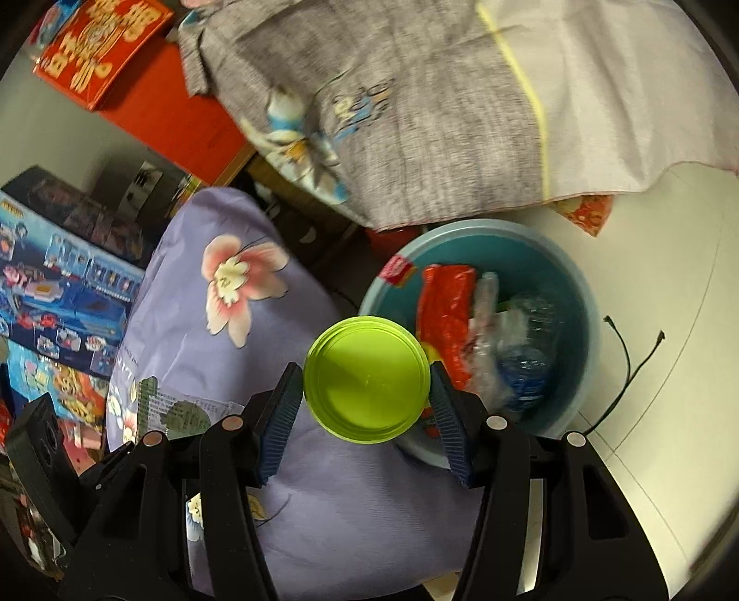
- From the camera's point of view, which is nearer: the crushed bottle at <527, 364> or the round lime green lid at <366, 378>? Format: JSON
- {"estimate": "round lime green lid"}
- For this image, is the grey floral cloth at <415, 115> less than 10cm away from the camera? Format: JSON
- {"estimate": false}
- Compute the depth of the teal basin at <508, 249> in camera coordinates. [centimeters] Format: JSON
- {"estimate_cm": 26.3}
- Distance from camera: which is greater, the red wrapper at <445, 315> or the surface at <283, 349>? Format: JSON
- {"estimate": "red wrapper at <445, 315>"}
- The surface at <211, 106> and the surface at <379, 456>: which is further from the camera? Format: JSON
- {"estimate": "surface at <211, 106>"}
